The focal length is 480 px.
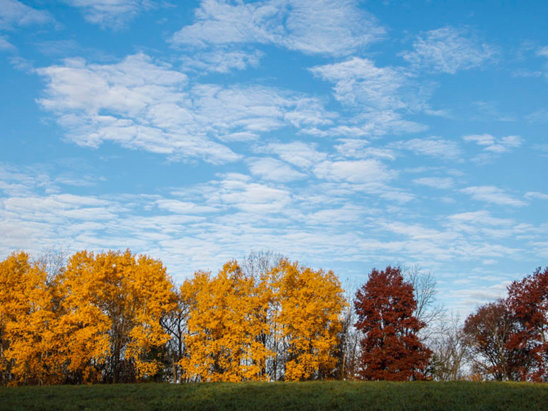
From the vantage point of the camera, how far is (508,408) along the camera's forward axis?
17.9m

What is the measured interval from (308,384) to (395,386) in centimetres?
509

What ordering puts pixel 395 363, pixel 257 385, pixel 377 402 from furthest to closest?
pixel 395 363 > pixel 257 385 > pixel 377 402

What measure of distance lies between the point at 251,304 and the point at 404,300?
12.8 m

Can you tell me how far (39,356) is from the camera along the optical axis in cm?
4220

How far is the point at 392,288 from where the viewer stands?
38901mm

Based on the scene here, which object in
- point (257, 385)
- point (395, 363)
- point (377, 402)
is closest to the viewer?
point (377, 402)

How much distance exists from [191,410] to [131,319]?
81.1ft

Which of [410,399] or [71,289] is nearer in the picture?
[410,399]

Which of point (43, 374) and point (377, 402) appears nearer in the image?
point (377, 402)

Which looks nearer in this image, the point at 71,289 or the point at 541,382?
the point at 541,382

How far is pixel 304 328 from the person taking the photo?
38.8m

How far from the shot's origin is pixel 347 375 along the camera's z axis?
48.5 meters

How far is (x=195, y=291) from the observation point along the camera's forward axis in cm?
4548

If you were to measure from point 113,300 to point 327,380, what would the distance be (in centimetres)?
2191

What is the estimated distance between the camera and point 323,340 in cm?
3831

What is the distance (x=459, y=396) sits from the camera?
69.7ft

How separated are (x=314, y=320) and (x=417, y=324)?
834 centimetres

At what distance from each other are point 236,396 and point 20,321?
87.0 feet

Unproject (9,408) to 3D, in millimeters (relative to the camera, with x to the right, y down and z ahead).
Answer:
(-12171, 9398, 22658)

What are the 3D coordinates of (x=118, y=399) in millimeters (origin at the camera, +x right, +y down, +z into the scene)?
(-7843, 9784, 24476)

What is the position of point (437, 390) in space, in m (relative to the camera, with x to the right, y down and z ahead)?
(8.17, 9.30, 23.52)

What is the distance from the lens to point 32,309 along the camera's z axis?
141 ft
